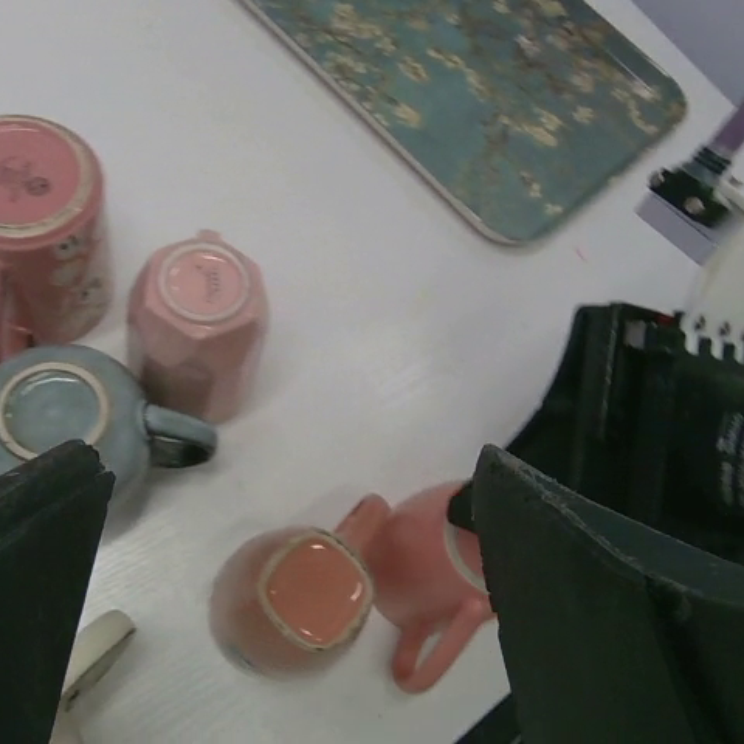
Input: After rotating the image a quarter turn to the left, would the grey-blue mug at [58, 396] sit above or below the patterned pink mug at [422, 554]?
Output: below
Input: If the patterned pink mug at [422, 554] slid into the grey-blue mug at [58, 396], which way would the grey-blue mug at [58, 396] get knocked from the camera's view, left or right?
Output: left
